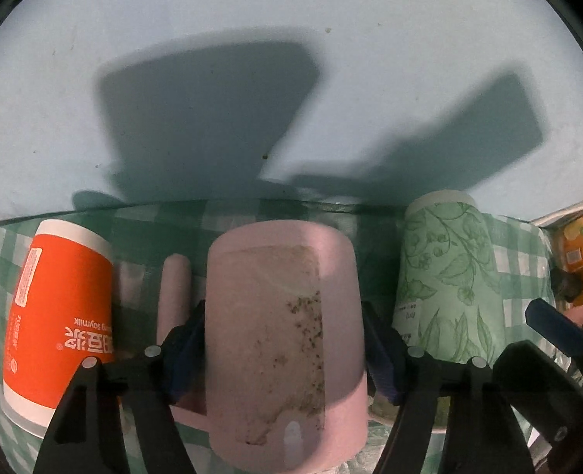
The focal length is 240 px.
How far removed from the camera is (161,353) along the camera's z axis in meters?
0.07

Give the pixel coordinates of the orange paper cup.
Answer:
(58, 317)

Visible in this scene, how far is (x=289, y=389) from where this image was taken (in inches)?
2.51

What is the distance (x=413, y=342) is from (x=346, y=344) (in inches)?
1.41

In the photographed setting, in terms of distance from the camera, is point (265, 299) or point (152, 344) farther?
point (152, 344)

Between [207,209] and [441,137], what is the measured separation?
0.15 metres

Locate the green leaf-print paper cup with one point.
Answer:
(451, 286)

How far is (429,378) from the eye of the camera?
0.06 m

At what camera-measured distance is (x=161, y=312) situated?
116 millimetres

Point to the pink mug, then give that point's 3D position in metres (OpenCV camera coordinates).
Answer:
(281, 340), at (-0.003, 0.032, 0.070)

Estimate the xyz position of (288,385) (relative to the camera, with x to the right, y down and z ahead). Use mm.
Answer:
(-1, 46, 64)

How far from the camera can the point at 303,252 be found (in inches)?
3.25

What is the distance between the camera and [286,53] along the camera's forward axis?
58mm

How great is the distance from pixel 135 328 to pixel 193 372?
0.265 ft

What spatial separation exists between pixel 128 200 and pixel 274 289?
5.08 inches

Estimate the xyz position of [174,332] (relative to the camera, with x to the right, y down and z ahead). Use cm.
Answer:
(-4.5, 3.7, 7.9)

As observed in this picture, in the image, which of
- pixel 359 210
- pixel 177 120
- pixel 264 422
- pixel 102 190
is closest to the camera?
pixel 264 422

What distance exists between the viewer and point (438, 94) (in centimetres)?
6.8

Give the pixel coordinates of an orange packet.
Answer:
(577, 247)

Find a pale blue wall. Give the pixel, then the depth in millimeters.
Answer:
[246, 77], 66 millimeters

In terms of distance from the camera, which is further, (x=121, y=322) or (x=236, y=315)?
(x=121, y=322)

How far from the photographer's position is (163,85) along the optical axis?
62 mm
